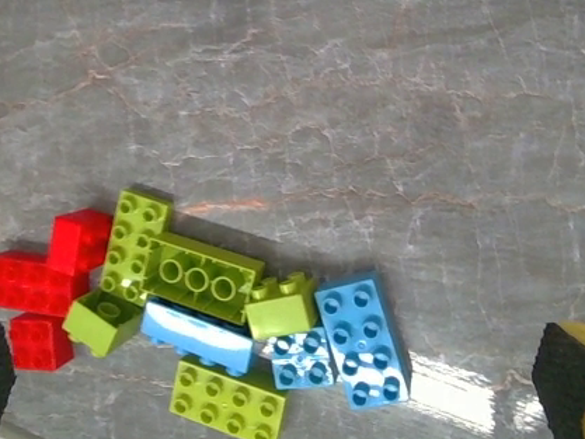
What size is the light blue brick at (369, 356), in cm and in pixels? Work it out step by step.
True span ~ 6.5 cm
Edge pixels: (345, 279), (385, 405)
Span in pixels = sqrt((385 - 345)**2 + (405 - 279)**2) = 132 px
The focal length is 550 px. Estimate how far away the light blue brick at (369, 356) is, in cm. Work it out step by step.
Depth = focal length * true span / span in pixels = 550 * 6.5 / 132 = 27.1 cm
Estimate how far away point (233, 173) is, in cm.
31.5
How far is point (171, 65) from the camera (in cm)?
32.5
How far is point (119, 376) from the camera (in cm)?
34.1
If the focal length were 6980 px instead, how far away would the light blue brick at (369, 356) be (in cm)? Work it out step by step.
Depth = focal length * true span / span in pixels = 6980 * 6.5 / 132 = 343.7 cm
